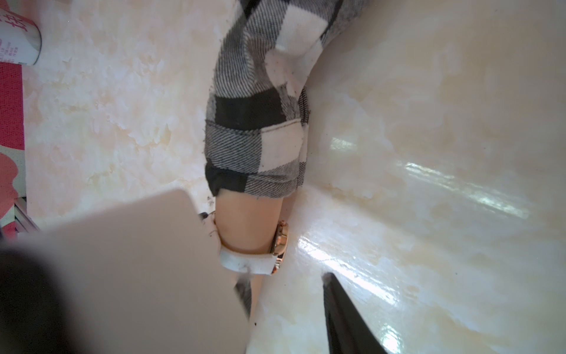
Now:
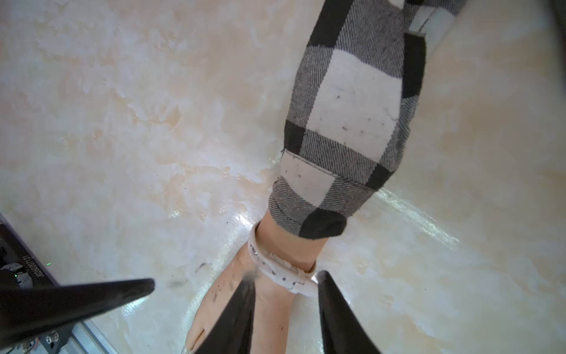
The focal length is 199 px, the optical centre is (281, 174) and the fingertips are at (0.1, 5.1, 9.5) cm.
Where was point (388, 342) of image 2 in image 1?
[422, 342]
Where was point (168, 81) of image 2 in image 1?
[155, 103]
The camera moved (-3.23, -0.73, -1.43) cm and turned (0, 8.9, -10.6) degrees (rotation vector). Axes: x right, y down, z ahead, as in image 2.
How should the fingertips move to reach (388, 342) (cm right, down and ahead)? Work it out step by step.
Match in image 1: (422, 342)
Lens distortion: small
Corrected for the turn = (422, 342) rotated by (0, -8.9, 10.6) degrees = (351, 347)
Disparity in x = 351 - 388 = -37 px
Pixels from centre = 351 - 281 = 70 px
Depth = (focal length * move right - pixels from centre * move ahead) / disparity = (199 * (-3.23) - 70 * (-1.43)) / (-37) = (-642.77 - (-100.1)) / (-37) = -542.67 / (-37) = 14.7 cm
Right of the camera: about 7.9 cm
Down from the camera: about 11.6 cm
Offset = (right, down, depth) - fingertips = (7.9, 11.6, 14.7) - (0.1, 5.1, 9.5) = (7.8, 6.5, 5.2) cm
If I closed now, would that point be between the fingertips? no
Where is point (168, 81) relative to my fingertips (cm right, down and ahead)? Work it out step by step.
Match in image 1: (155, 103)
Lens distortion: small
Corrected for the turn = (155, 103) rotated by (0, -8.9, 10.6) degrees = (125, 67)
Disparity in x = 125 - 168 = -43 px
Pixels from centre = 125 - 281 = -156 px
Depth = (focal length * move right - pixels from centre * move ahead) / disparity = (199 * (-3.23) - (-156) * (-1.43)) / (-43) = (-642.77 - 223.08) / (-43) = -865.85 / (-43) = 20.1 cm
Right of the camera: about -11.5 cm
Down from the camera: about -8.8 cm
Offset = (right, down, depth) - fingertips = (-11.5, -8.8, 20.1) - (0.1, 5.1, 9.5) = (-11.6, -13.9, 10.6) cm
If I closed now, would that point be between the fingertips? no
